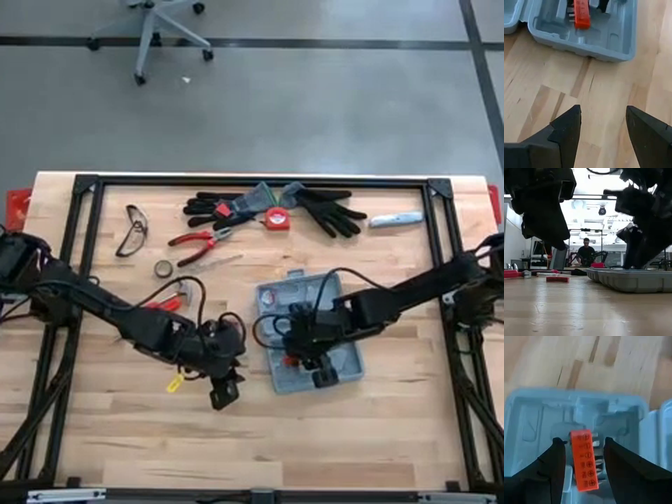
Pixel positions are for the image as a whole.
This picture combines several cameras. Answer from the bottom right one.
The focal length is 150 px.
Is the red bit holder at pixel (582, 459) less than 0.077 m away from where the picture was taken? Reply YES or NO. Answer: NO
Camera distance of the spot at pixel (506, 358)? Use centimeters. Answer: The camera is 16 cm from the spot at pixel (506, 358).
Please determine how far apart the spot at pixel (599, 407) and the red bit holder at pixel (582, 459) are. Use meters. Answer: Roughly 0.05 m.
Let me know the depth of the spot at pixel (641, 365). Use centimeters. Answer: Approximately 17 cm.
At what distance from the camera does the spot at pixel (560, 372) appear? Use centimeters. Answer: 16 cm or so.
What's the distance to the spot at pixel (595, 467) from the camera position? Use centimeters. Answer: The camera is 12 cm from the spot at pixel (595, 467).
